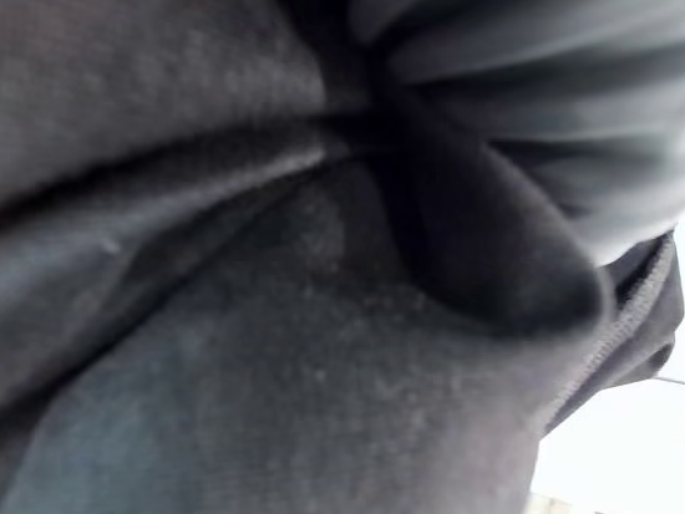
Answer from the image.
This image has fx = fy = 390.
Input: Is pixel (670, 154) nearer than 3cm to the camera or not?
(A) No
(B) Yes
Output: (A) No
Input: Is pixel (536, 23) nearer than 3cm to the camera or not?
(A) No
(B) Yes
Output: (A) No
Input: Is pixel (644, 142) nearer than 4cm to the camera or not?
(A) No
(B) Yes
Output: (A) No
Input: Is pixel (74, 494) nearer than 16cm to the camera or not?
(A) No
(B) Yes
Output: (B) Yes
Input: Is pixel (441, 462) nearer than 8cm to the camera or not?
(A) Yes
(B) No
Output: (A) Yes
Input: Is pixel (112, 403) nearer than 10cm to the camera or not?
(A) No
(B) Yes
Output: (B) Yes
